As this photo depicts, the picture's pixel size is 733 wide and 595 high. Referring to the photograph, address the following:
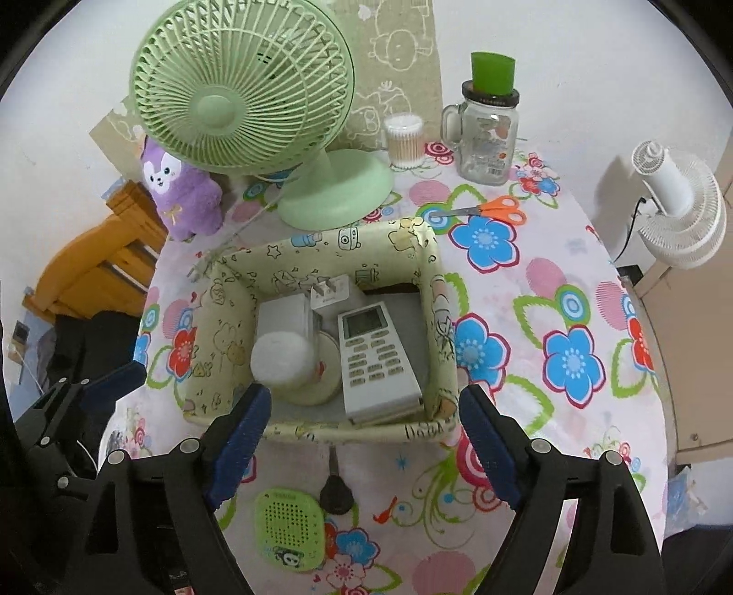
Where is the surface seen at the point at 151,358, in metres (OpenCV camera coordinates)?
(-0.318, 0.068, 0.330)

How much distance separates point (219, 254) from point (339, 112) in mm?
286

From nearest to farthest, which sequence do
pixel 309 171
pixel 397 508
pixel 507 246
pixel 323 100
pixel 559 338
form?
pixel 323 100 < pixel 397 508 < pixel 559 338 < pixel 507 246 < pixel 309 171

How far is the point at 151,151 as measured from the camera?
29.2 cm

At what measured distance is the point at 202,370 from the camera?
0.651 ft

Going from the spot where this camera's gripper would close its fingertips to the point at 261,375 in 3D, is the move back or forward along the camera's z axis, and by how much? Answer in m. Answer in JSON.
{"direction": "forward", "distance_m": 0.080}

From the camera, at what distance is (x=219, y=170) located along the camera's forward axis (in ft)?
0.783

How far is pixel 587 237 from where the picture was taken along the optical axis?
0.277 m

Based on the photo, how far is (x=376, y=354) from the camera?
18.7 centimetres

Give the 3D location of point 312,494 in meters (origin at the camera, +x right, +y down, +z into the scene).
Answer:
(-0.049, 0.170, 0.221)

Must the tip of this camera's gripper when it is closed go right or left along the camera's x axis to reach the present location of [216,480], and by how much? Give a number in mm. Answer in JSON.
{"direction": "left", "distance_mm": 43}

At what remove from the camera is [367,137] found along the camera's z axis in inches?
16.02

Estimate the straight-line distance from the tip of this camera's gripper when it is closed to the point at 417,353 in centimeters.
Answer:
13.6

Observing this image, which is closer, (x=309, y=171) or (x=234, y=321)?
(x=234, y=321)

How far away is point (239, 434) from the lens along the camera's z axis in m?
0.082

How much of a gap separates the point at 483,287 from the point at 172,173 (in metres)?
0.455

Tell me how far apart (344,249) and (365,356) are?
0.301 feet

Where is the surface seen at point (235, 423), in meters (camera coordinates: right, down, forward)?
(-0.044, 0.038, 0.084)

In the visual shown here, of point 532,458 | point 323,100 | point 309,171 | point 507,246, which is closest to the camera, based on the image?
point 532,458

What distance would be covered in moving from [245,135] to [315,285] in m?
0.154

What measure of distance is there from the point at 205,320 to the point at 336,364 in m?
0.124

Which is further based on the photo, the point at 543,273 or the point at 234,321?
the point at 543,273

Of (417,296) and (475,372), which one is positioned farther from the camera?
(417,296)

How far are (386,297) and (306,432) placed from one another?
0.167 metres

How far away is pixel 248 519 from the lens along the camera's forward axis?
0.216 m

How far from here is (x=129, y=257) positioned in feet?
1.623

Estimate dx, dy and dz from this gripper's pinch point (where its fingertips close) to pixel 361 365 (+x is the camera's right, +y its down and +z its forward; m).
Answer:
(-0.003, -0.003, 0.052)
